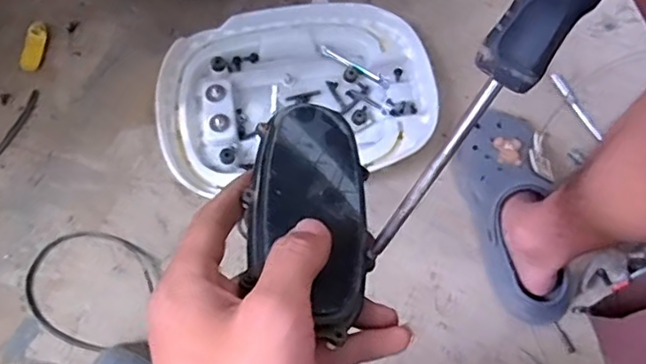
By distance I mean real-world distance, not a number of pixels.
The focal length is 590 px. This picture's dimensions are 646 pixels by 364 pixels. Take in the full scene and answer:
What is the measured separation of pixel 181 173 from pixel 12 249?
225 mm

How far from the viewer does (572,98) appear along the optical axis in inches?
31.76

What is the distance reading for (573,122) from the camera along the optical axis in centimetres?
79.8

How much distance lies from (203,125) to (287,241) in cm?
59.1

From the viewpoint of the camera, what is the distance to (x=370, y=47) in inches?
32.24

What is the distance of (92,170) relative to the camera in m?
0.777

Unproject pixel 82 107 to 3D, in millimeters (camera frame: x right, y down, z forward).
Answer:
(-329, -102, 811)

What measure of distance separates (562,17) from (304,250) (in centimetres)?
12.2

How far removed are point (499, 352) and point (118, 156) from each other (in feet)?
1.764

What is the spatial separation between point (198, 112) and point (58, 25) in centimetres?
25.6

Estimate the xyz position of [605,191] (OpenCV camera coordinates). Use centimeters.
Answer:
(22.3, 0.7, 46.4)

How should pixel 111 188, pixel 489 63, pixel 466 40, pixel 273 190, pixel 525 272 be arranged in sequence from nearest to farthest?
pixel 489 63 → pixel 273 190 → pixel 525 272 → pixel 111 188 → pixel 466 40

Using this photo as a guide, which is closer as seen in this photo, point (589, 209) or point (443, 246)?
point (589, 209)

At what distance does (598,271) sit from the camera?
0.715 m

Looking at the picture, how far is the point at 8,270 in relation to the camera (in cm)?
72.1

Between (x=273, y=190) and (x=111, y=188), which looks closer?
(x=273, y=190)

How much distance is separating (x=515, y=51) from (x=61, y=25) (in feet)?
2.669

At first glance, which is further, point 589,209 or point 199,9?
point 199,9

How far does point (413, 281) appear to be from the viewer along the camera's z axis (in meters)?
0.722

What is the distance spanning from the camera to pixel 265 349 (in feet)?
0.648

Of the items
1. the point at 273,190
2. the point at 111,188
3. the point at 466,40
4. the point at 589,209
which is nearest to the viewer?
the point at 273,190

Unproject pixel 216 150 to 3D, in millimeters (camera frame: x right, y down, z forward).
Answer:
(-139, -41, 768)

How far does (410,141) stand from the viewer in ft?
2.467
